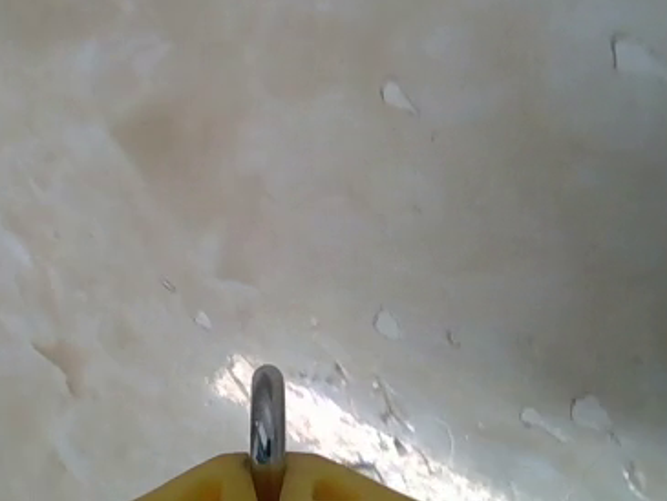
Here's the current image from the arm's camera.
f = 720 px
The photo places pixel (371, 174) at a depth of 177 millimetres.
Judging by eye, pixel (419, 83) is 171 millimetres from the camera.
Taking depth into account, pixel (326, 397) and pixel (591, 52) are 100 millimetres apart.
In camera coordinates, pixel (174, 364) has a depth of 205 millimetres.
